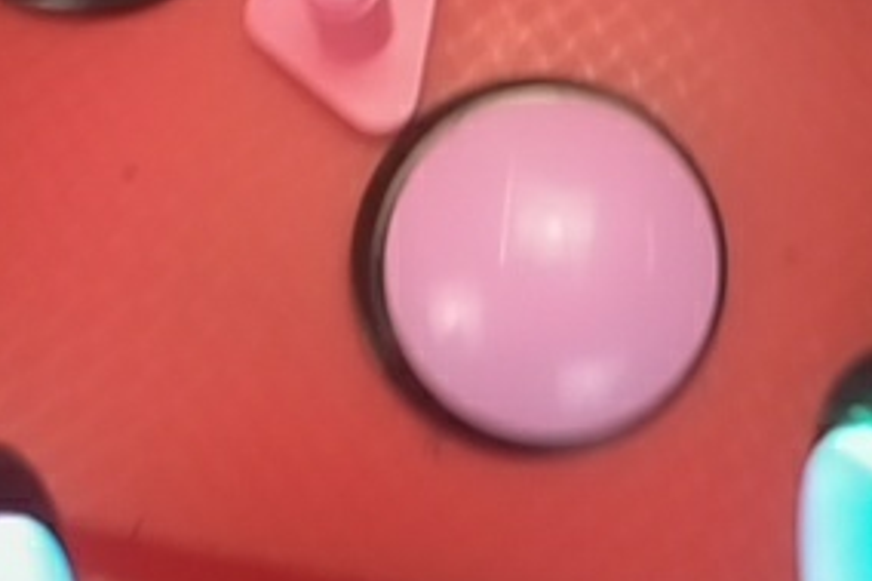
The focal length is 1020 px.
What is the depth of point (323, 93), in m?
0.233
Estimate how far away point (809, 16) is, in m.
0.252
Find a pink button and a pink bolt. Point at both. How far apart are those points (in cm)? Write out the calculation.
Pink button: pixel (545, 262), depth ≈ 21.1 cm
Pink bolt: pixel (348, 16), depth ≈ 20.4 cm
Difference across the image ≈ 6.4 cm
Depth difference = 21.1 − 20.4 = 0.7 cm
Straight-line distance = √(difference across the image² + depth difference²) = √(6.4² + 0.7²) = 6.4 cm
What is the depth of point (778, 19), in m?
0.252
